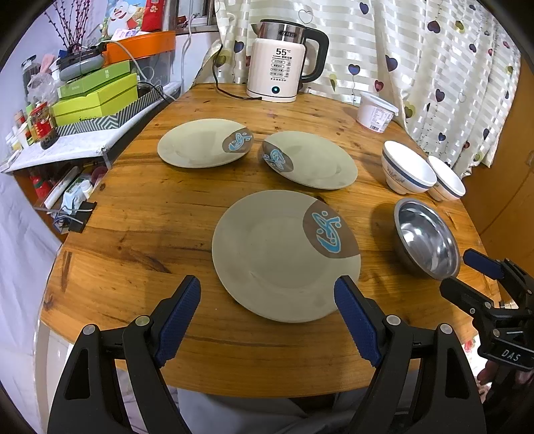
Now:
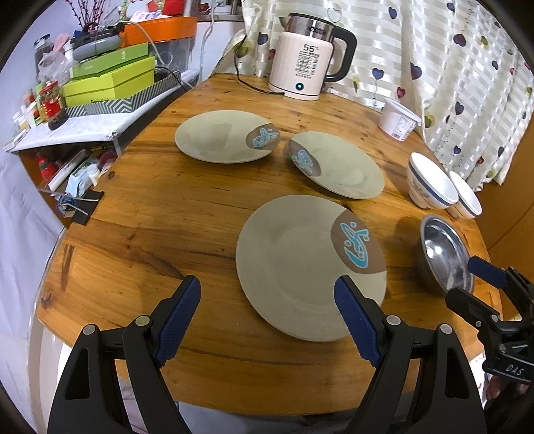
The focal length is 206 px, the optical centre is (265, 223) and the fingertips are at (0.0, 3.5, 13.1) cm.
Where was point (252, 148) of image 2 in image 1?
[228, 152]
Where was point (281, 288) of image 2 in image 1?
[255, 275]
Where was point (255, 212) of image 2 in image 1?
[228, 209]
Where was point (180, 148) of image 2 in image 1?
[162, 158]
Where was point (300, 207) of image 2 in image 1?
[271, 202]
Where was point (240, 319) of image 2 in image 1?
[218, 305]
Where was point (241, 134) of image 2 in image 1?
[218, 140]
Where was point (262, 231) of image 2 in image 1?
[236, 226]
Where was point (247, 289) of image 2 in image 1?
[223, 278]
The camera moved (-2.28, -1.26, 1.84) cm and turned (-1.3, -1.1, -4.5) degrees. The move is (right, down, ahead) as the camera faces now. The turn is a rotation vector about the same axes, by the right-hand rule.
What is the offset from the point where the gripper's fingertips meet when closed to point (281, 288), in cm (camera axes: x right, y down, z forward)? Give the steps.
In image 1: (255, 275)
Lens distortion: small
Corrected for the turn = (255, 275) rotated by (1.3, 1.1, 4.5) degrees = (255, 269)
Shift in x = 255 − 281 = -26 px
Pixels from centre = 255 − 265 = -10 px
Depth = (focal length × move right − pixels from centre × move ahead) / shift = (206 × (-2.28) − (-10) × 1.84) / (-26) = (-469.68 − (-18.4)) / (-26) = -451.28 / (-26) = 17.4 cm
Right of the camera ≈ 1.4 cm
Down from the camera ≈ 5.7 cm
From the fingertips = (right, down, depth) − fingertips = (1.4, 5.7, 17.4) − (0.0, 3.5, 13.1) = (1.4, 2.2, 4.3) cm
Between the fingers? no
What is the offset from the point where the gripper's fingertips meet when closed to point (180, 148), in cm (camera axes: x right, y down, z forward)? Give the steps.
In image 1: (162, 158)
Lens distortion: too large to triangulate
Estimated depth ≈ 23.0 cm
Right of the camera ≈ -10.7 cm
Down from the camera ≈ -9.4 cm
From the fingertips = (right, down, depth) − fingertips = (-10.7, -9.4, 23.0) − (0.0, 3.5, 13.1) = (-10.7, -12.9, 9.9) cm
Between the fingers? no
